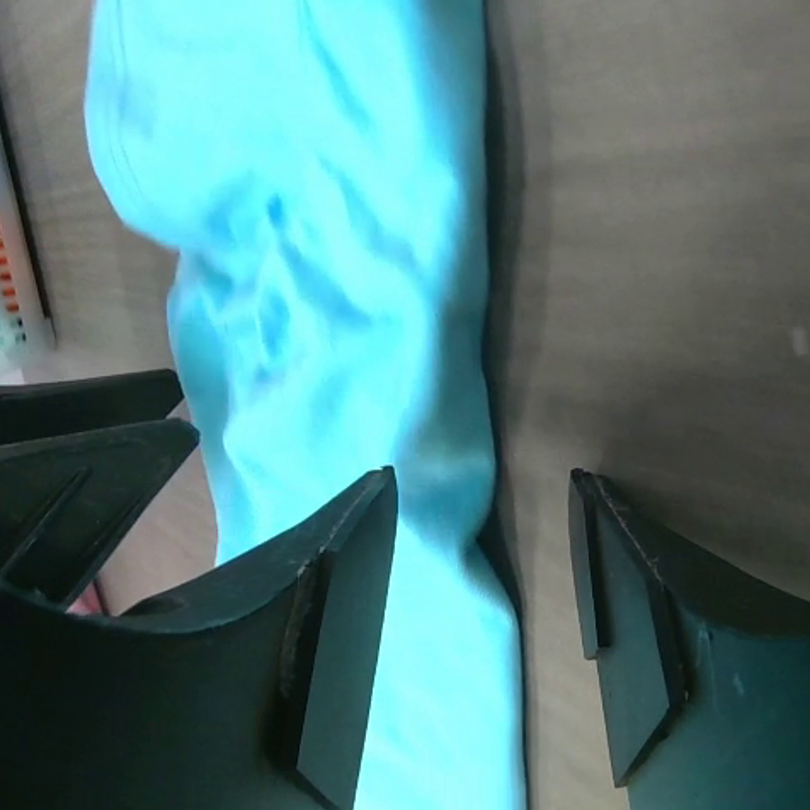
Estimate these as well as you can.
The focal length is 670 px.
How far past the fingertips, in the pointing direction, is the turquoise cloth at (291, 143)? Something like 8.4 cm.
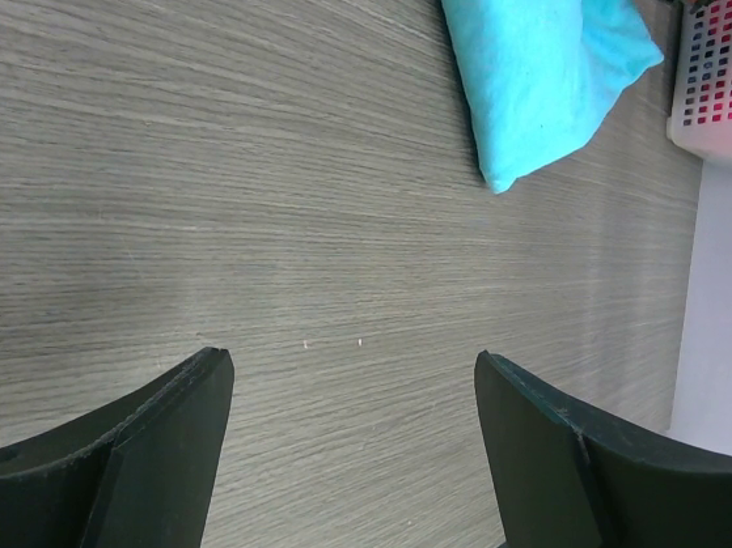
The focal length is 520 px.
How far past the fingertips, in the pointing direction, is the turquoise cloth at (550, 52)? Something like 20.0 cm.
